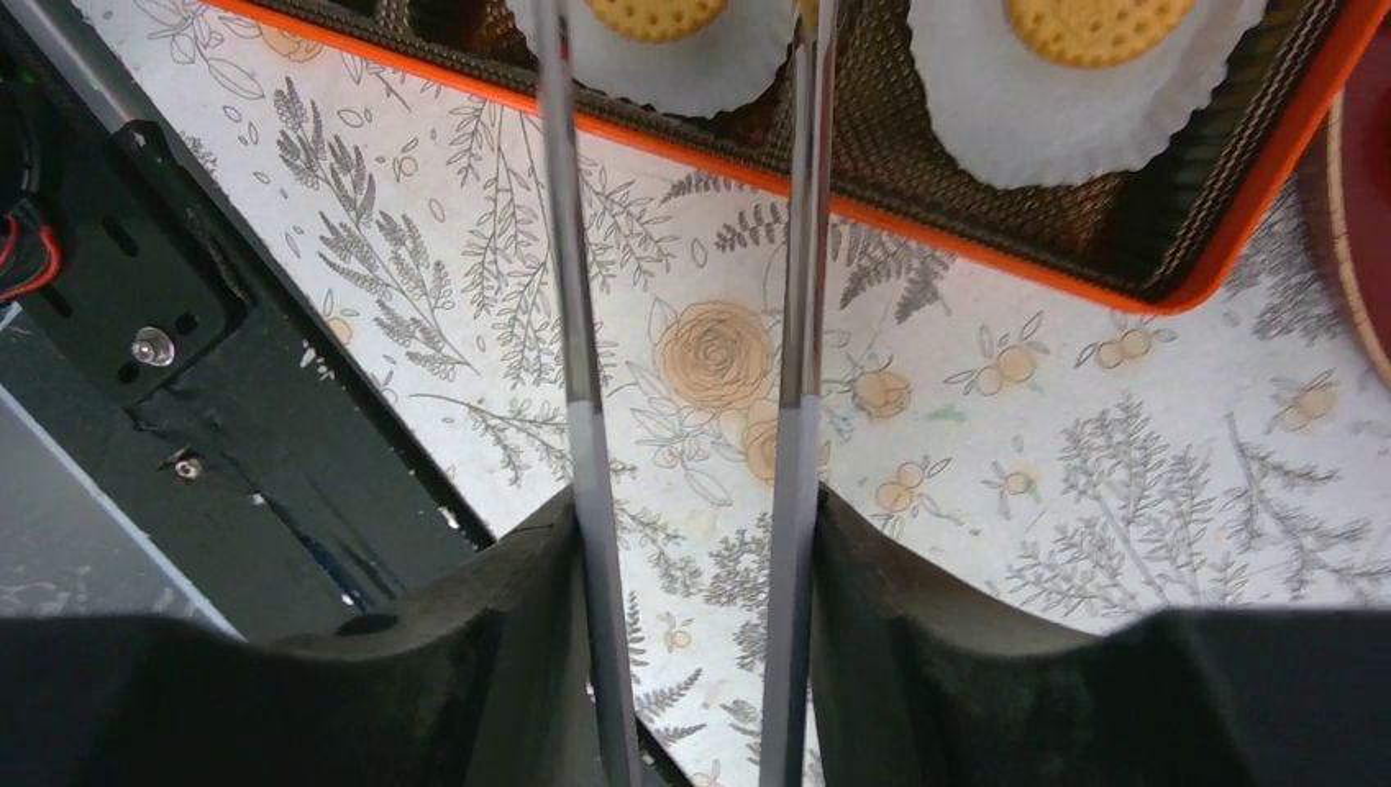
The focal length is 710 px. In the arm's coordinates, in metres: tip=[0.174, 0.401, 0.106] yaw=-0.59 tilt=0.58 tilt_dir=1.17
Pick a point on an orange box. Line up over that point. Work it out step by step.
Orange box: pixel (1276, 159)
Spot straight below the gripper: (737, 368)
Gap right in the picture ~ 0.124 m
Gap up in the picture ~ 0.066 m
Picture right, in the arm's axes = (cos(yaw), sin(yaw)) = (cos(-0.59), sin(-0.59)) = (0.831, -0.556)
Picture up, in the arm's axes = (-sin(yaw), cos(yaw)) = (0.556, 0.831)
Move = gap right * picture right + gap up * picture up = 0.124 * (0.831, -0.556) + 0.066 * (0.556, 0.831) = (0.140, -0.014) m
Target = tip + move = (0.174, 0.401) + (0.140, -0.014) = (0.314, 0.387) m
Distance to move = sqrt(0.140**2 + (-0.014)**2) = 0.141 m
Lined up to begin with (within 0.02 m)? 0.141 >= 0.02, so no
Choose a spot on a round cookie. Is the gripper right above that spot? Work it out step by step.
Round cookie: pixel (1098, 45)
Spot straight below the gripper: (737, 368)
Gap right in the picture ~ 0.097 m
Gap up in the picture ~ 0.096 m
Picture right, in the arm's axes = (cos(yaw), sin(yaw)) = (cos(-0.59), sin(-0.59)) = (0.831, -0.556)
Picture up, in the arm's axes = (-sin(yaw), cos(yaw)) = (0.556, 0.831)
Move = gap right * picture right + gap up * picture up = 0.097 * (0.831, -0.556) + 0.096 * (0.556, 0.831) = (0.134, 0.026) m
Target = tip + move = (0.174, 0.401) + (0.134, 0.026) = (0.308, 0.427) m
Distance to move = sqrt(0.134**2 + 0.026**2) = 0.136 m
Lined up (within 0.02 m)? 0.136 >= 0.02, so no
